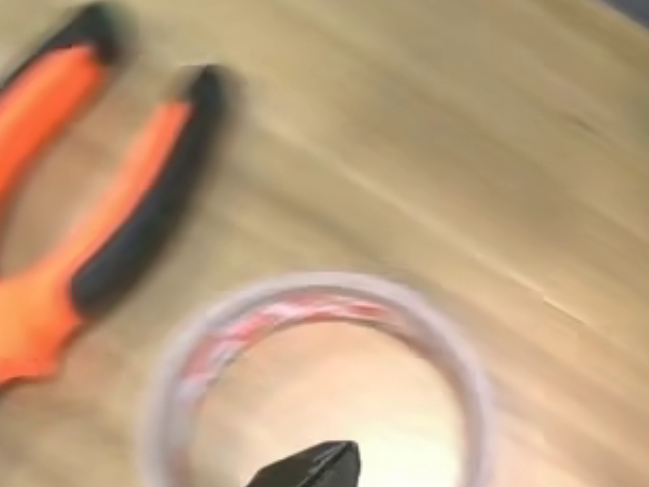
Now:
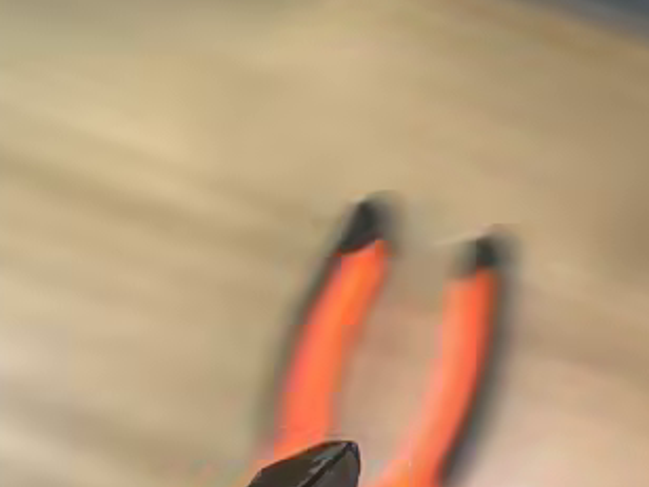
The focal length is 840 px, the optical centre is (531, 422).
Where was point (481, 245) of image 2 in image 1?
[204, 72]
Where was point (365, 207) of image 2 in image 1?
[93, 9]
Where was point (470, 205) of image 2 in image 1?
[217, 32]
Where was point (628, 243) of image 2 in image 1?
[366, 110]
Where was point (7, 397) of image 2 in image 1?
out of view
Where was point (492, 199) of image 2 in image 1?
[241, 31]
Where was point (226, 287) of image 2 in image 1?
out of view
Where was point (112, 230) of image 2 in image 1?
out of view
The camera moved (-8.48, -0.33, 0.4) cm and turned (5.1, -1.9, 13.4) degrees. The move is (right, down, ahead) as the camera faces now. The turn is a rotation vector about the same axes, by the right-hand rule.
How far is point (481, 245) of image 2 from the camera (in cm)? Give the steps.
Same point in image 1: (204, 72)
Lens distortion: small
Corrected for the turn = (204, 72) rotated by (-5.1, 1.9, -13.4) degrees = (184, 238)
Disparity in x = 184 - 481 = -297 px
Pixels from centre = 184 - 531 = -347 px
Depth = (focal length * move right - pixels from centre * move ahead) / disparity = (840 * (-8.48) - (-347) * 0.4) / (-297) = (-7123.2 - (-138.8)) / (-297) = -6984.4 / (-297) = 23.5 cm
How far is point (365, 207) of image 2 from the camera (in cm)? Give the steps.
Same point in image 1: (93, 9)
Lens distortion: small
Corrected for the turn = (93, 9) rotated by (-5.1, 1.9, -13.4) degrees = (71, 206)
Disparity in x = 71 - 365 = -294 px
Pixels from centre = 71 - 531 = -460 px
Depth = (focal length * move right - pixels from centre * move ahead) / disparity = (840 * (-8.48) - (-460) * 0.4) / (-294) = (-7123.2 - (-184)) / (-294) = -6939.2 / (-294) = 23.6 cm
